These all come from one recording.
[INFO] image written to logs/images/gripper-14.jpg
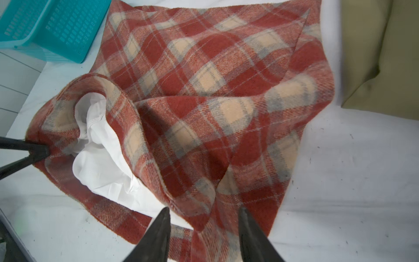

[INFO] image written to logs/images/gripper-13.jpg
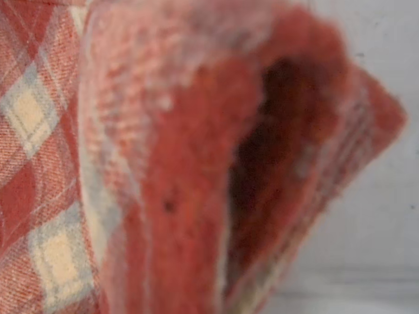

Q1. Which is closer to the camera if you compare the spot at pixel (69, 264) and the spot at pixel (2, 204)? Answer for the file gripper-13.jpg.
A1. The spot at pixel (69, 264)

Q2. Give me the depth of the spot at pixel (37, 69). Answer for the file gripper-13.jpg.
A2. 16.1 centimeters

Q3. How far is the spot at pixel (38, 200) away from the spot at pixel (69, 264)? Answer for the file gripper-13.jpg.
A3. 4.1 centimeters

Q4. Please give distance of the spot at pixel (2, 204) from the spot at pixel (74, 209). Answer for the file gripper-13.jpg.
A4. 7.2 centimeters

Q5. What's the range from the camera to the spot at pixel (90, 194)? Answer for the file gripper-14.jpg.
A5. 22.1 centimeters

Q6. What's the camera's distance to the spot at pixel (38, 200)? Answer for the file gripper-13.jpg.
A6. 16.3 centimeters

